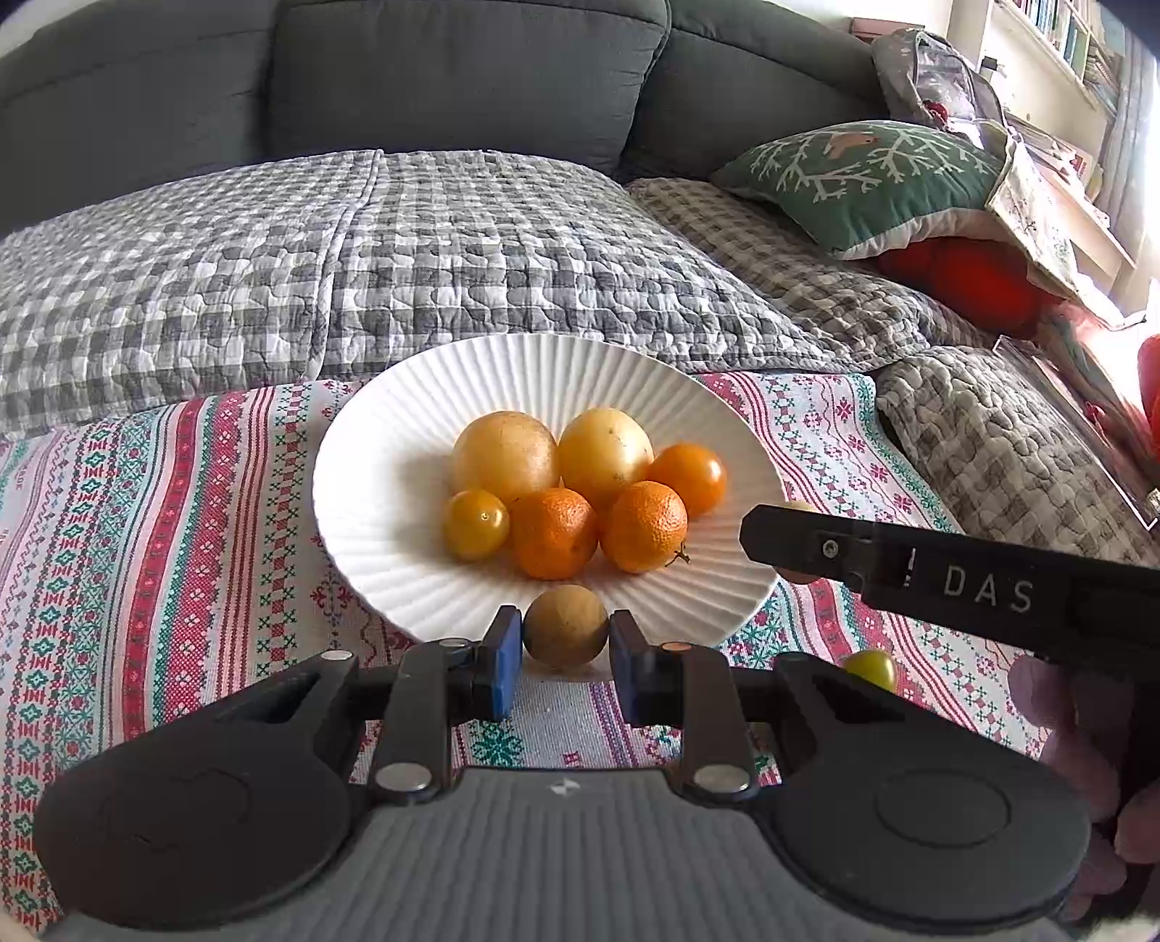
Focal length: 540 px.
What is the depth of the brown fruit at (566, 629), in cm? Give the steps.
True size ≈ 2.5 cm
Opposite edges: (566, 584), (566, 672)
Apparent size = 672 − 584 = 88 px
Distance = focal length × true size / apparent size = 540 × 2.5 / 88 = 15.3 cm
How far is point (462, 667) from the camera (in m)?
0.10
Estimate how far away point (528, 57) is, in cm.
58.3
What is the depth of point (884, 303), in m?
0.40
